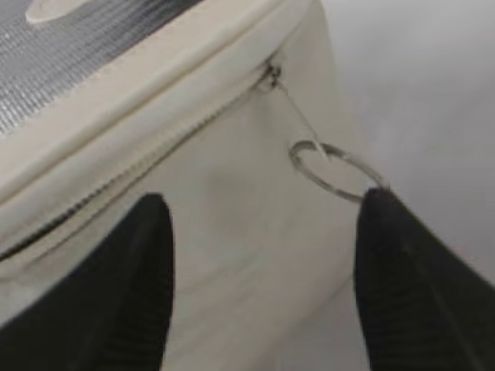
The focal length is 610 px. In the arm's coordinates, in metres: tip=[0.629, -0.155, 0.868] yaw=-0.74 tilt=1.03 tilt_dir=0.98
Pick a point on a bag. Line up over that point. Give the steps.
Bag: at (85, 98)
Where the gripper would land: (340, 369)
Error right in the picture ≈ -0.037 m
Error up in the picture ≈ 0.033 m
Picture right, in the arm's axes = (cos(yaw), sin(yaw)) = (cos(-0.74), sin(-0.74)) = (0.738, -0.674)
Picture up, in the arm's axes = (-sin(yaw), cos(yaw)) = (0.674, 0.738)
Move = error right × picture right + error up × picture up = -0.037 × (0.738, -0.674) + 0.033 × (0.674, 0.738) = (-0.005, 0.049) m
New position = tip + move = (0.629, -0.155) + (-0.005, 0.049) = (0.624, -0.106) m
Length of the move = √((-0.005)² + 0.049²) = 0.049 m
Already lined up (within 0.02 m)? 0.049 ≥ 0.02, so no
